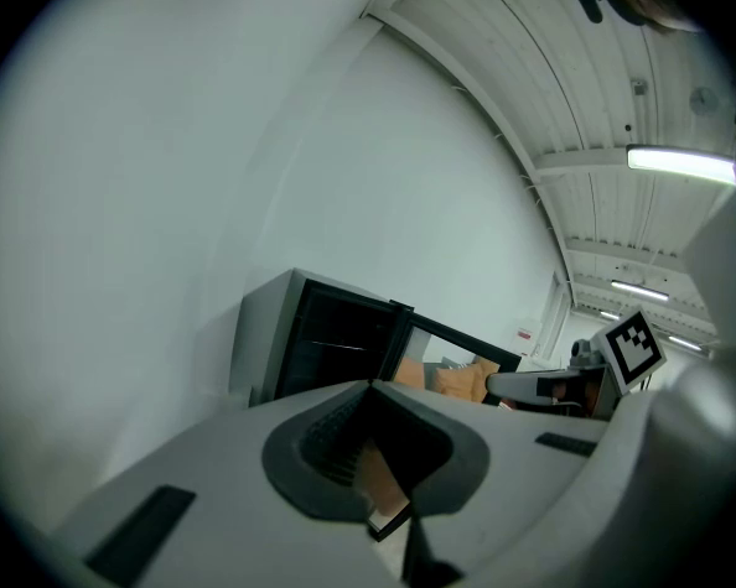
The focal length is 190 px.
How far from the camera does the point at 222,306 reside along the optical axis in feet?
2.08

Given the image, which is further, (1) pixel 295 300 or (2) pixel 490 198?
(2) pixel 490 198

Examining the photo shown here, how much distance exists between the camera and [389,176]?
2.901 ft

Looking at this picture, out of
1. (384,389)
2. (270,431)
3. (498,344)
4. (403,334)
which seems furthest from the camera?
(498,344)

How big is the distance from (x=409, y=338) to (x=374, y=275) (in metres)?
0.45

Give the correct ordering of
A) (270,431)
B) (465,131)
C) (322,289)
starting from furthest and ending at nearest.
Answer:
1. (465,131)
2. (322,289)
3. (270,431)

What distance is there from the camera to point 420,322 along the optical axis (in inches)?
23.83

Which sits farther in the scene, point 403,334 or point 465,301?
point 465,301

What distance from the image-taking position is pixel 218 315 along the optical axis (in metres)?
0.63

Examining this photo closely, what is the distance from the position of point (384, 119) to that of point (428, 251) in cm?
80.4

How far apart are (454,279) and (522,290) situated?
4.631ft

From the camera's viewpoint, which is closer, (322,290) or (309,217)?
(322,290)

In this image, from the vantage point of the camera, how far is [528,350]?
1.86 m

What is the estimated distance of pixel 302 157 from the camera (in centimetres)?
68.5

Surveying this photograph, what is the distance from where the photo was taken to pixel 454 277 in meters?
1.27

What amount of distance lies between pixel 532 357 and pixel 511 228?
5.431ft

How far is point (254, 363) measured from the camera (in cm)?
80.8

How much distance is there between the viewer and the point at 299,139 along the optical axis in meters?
0.62

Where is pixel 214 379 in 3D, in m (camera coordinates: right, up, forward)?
(-0.690, -0.391, 0.663)

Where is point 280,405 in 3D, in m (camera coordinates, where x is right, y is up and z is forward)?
(-0.039, -0.051, 0.073)

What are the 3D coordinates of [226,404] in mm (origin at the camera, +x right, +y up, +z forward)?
(-678, -534, 694)

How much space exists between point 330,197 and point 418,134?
2.290 ft

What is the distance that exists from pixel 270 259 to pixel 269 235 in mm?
101
